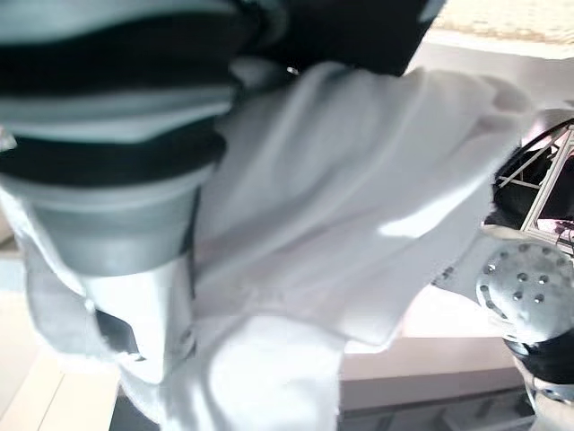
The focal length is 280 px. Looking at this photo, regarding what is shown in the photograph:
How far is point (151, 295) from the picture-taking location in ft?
0.319

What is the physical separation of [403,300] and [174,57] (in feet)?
0.266

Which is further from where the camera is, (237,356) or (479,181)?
(237,356)

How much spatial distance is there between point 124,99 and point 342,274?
6.6 cm

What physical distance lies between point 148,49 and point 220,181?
3.1cm

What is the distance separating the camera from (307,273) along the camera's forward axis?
0.325 feet

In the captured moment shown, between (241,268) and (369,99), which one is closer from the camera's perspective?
(369,99)

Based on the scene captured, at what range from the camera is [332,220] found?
0.119 metres

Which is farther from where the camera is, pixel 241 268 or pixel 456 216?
pixel 241 268

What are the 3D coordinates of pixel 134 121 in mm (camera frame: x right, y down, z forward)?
(-30, -23, 62)

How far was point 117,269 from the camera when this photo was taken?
8.7 cm

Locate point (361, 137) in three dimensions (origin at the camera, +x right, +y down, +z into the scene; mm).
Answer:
(25, -26, 80)

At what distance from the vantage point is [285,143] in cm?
6.3

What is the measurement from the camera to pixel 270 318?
0.107m

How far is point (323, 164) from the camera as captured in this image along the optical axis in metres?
0.097

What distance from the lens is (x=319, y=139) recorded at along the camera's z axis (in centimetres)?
7.8

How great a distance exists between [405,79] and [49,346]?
15.7 cm

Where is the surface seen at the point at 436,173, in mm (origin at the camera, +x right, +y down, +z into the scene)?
(38, -13, 66)

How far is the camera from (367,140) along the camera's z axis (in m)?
0.077

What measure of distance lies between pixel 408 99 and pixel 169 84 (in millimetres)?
50

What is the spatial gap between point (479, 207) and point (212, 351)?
0.108 metres
